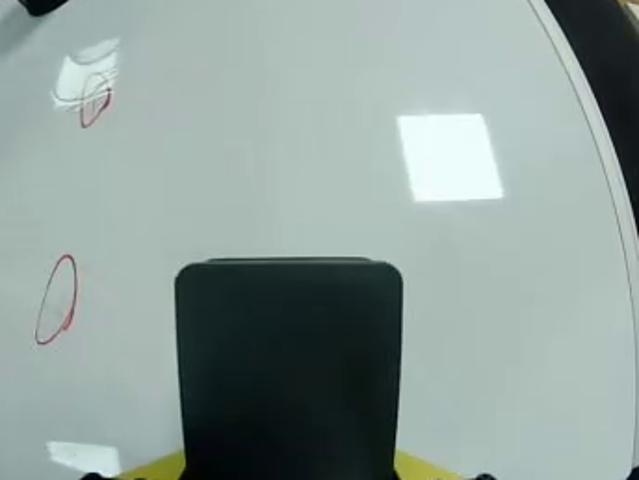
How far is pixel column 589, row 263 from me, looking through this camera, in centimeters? About 19.3 cm.
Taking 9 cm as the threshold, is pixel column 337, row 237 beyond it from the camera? Yes.
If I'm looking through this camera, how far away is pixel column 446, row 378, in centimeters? About 18.3 cm.
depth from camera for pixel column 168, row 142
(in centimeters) About 21.8 cm.
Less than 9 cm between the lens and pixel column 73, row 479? No.
